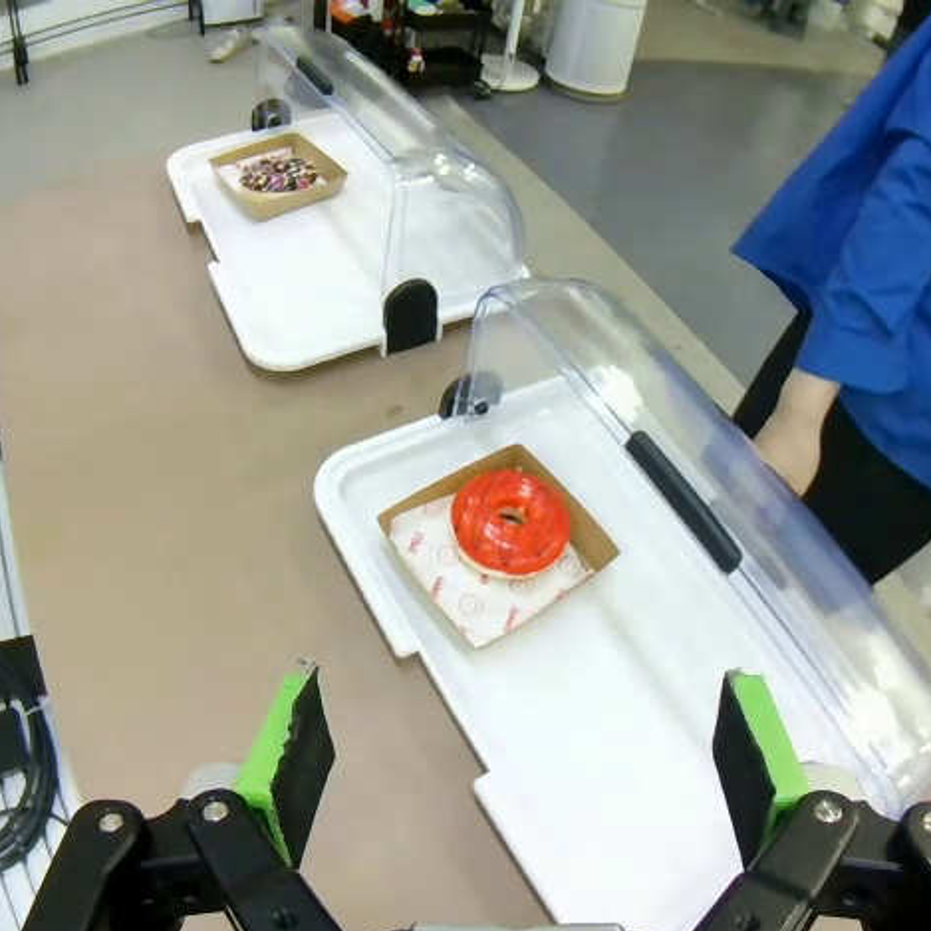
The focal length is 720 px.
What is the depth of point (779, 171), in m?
2.966
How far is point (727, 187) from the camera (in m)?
2.779
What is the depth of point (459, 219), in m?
0.642
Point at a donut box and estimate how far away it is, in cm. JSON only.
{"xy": [487, 606], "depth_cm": 53.0}
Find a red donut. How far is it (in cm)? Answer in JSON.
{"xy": [513, 527], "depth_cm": 53.9}
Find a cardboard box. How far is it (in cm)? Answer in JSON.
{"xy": [261, 207], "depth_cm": 74.6}
